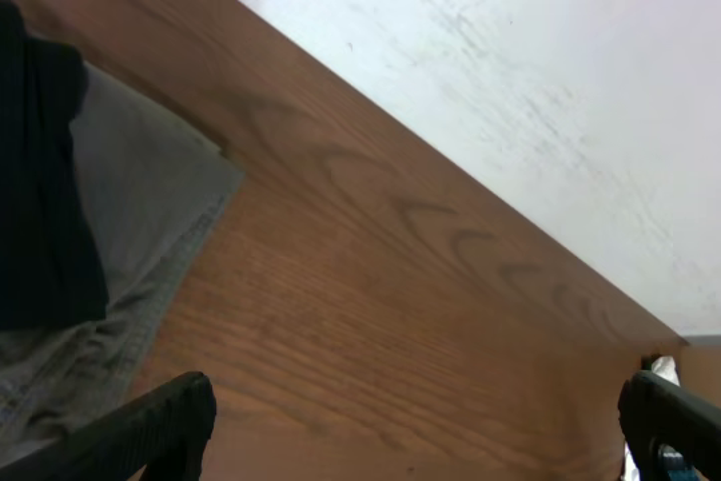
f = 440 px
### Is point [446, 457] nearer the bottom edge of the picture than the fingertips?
yes

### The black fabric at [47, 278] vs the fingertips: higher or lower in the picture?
higher

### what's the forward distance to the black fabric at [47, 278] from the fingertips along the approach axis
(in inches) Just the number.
4.9

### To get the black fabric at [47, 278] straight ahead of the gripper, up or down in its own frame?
down

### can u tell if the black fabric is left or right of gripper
left

